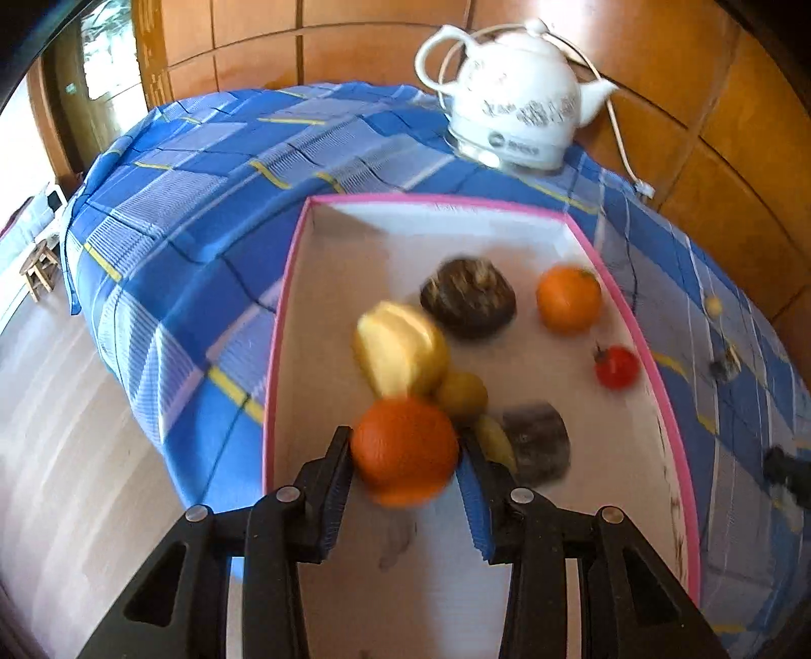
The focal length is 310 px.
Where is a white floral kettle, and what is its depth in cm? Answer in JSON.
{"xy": [519, 101], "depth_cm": 21.7}
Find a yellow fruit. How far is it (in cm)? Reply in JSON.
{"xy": [460, 397], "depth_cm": 11.9}
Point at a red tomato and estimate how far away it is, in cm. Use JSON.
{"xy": [615, 364], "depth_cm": 13.9}
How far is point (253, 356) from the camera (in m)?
0.15
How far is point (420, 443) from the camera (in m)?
0.09
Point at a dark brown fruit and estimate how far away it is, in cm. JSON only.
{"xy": [469, 296], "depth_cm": 14.7}
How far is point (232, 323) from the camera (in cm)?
15.5
